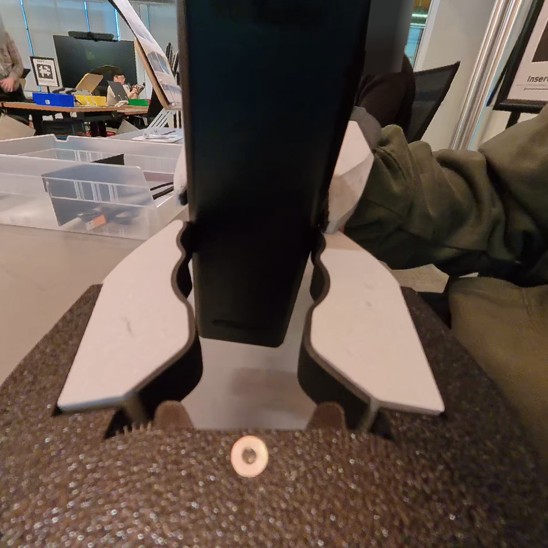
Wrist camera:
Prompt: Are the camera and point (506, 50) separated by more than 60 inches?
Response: yes

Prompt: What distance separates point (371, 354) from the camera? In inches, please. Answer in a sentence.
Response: The camera is 2.9 inches from point (371, 354).

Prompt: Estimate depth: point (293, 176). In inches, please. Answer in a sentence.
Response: I'd estimate 3.9 inches.

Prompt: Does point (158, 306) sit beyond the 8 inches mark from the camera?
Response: no

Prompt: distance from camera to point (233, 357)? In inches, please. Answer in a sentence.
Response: Point (233, 357) sits about 9.5 inches away.

